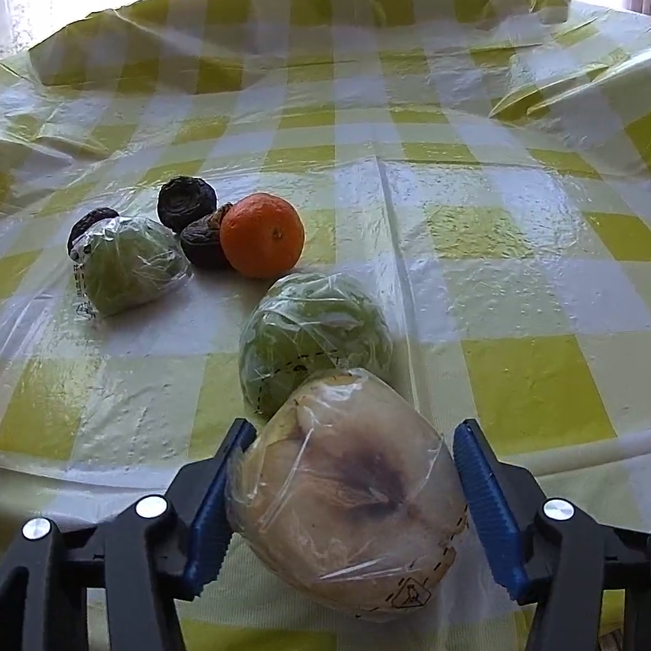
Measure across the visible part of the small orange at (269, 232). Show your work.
Actual span ≈ 3.9 cm
Endpoints: (226, 256), (299, 217)
Span in pixels = √((299 − 226)² + (256 − 217)²) = 83 px
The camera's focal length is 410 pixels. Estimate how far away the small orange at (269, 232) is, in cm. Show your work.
Distance from the camera = focal length × actual span ÷ span in pixels = 410 × 3.9 ÷ 83 = 19.3 cm
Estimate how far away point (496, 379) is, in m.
0.160
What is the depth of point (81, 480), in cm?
13.0
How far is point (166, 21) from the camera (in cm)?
39.4
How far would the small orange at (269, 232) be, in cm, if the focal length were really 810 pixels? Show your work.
Distance from the camera = focal length × actual span ÷ span in pixels = 810 × 3.9 ÷ 83 = 38.1 cm
